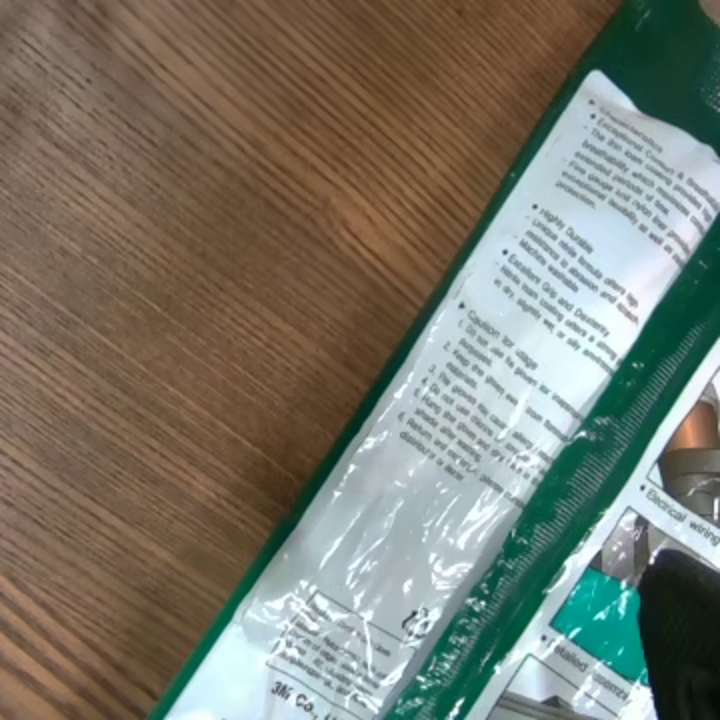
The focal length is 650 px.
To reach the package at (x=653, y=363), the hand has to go right.
